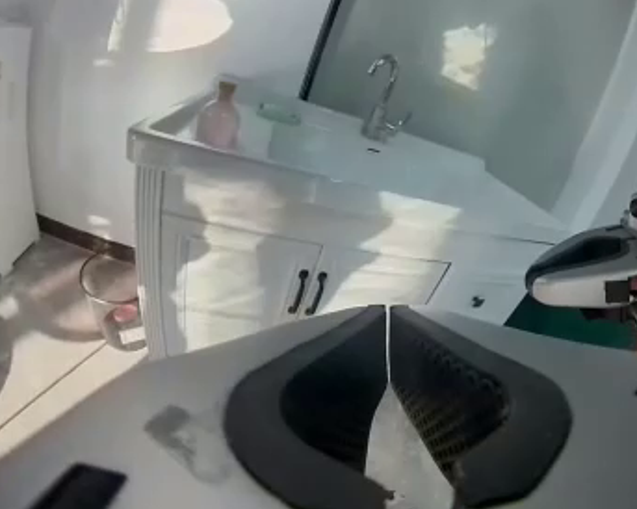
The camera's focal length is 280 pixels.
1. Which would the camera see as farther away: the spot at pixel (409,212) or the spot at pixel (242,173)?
The spot at pixel (409,212).
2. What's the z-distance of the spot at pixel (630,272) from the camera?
13.4 centimeters.
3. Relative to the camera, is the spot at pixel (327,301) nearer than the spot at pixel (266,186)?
Nope.
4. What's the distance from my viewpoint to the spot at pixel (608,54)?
72.4 centimeters.
